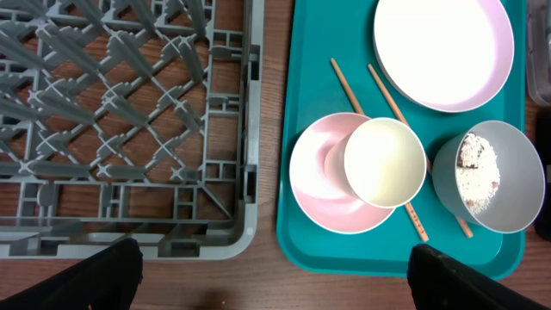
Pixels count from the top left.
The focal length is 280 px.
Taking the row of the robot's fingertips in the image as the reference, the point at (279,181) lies above it.
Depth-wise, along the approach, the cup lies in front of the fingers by 15 centimetres.
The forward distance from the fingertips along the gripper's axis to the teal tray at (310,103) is 25 centimetres.
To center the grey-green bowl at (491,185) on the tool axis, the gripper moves 26 centimetres right and 11 centimetres down.
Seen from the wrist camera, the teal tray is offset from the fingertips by 4 centimetres right.
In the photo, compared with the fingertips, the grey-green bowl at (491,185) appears higher.
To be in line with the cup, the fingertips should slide 10 centimetres right.
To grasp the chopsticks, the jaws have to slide right.
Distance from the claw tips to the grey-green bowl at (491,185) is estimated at 35 centimetres.
